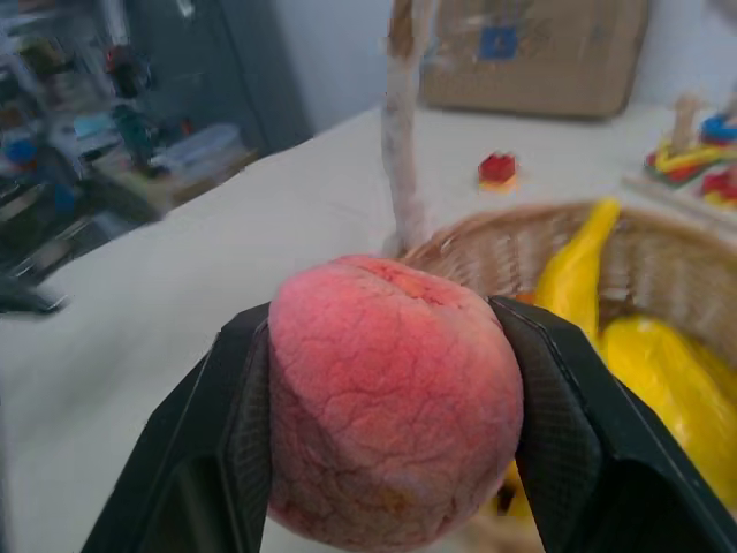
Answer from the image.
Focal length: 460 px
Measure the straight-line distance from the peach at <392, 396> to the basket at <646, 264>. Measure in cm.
Around 24.2 centimetres.
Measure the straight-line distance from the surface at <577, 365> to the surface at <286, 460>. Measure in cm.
Around 4.7 centimetres.
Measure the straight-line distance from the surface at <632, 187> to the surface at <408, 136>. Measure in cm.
Around 33.6 centimetres.
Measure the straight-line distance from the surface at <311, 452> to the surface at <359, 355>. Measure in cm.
Around 1.7 centimetres.
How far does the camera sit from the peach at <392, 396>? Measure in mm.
69 millimetres, roughly.
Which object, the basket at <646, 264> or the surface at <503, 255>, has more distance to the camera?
The surface at <503, 255> is further away.
